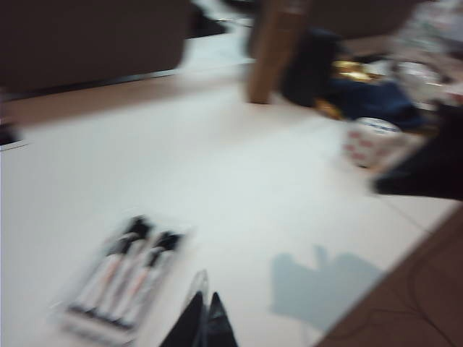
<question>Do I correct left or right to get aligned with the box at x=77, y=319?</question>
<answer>Left.</answer>
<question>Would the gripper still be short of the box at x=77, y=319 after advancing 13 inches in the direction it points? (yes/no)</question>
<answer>No.</answer>
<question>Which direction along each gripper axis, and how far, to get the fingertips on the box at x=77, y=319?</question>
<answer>6.8 inches left, 9.6 inches down and 7.1 inches forward.</answer>
